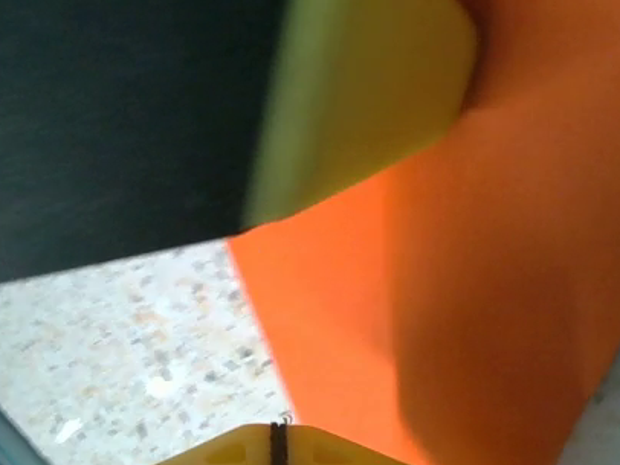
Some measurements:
Operator: What distance separates the paper located at x=500, y=290 from the camera in mm? A rough figure will do. Don't use digits.
Robot: ninety-three millimetres
Operator: What distance separates point x=104, y=14 from the camera in mm? A rough figure will do. Don't use digits.
Robot: fifty millimetres
Operator: What distance separates point x=443, y=311 from the camera in mm? A rough figure will do. Don't use digits.
Robot: one hundred millimetres
Operator: What distance separates point x=477, y=279 from the camera in mm? A rough figure will do. Don't use digits.
Robot: ninety-five millimetres
Operator: What distance separates point x=486, y=330 from the camera in mm? A rough figure will do. Don't use digits.
Robot: ninety-six millimetres
